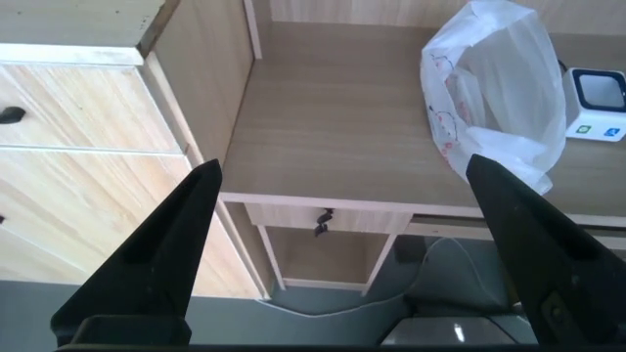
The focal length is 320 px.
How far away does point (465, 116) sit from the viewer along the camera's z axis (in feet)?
1.893

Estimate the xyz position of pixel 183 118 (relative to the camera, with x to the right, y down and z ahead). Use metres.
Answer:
(-0.150, -0.077, 0.386)

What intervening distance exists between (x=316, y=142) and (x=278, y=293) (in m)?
0.732

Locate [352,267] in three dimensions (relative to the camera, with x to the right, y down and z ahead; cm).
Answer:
(13.8, 27.2, 107.0)

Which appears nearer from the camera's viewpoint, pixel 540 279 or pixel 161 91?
pixel 540 279

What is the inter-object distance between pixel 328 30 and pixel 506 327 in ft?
3.496

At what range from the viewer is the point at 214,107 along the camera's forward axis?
0.486 m

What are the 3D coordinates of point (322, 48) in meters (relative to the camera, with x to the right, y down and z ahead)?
(0.027, -0.300, 0.719)

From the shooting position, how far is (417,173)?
1.743ft

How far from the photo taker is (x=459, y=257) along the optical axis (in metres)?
1.193

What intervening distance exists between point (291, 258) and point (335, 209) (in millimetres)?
564

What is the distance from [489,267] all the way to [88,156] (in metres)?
1.240

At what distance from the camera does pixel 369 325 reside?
107.6 centimetres

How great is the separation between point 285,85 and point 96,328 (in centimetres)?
62.6

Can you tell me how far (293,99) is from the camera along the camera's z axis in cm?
62.8

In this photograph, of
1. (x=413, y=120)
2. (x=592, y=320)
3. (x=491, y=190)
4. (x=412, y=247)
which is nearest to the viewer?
(x=592, y=320)

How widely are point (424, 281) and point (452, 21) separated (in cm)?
86.0

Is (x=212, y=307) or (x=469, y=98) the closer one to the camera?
(x=469, y=98)

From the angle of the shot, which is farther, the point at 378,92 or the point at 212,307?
the point at 212,307

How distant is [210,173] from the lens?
12.2 cm

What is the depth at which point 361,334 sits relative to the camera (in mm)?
1060

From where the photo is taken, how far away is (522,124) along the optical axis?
0.522 m

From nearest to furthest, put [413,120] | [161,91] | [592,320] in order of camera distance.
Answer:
[592,320] → [161,91] → [413,120]
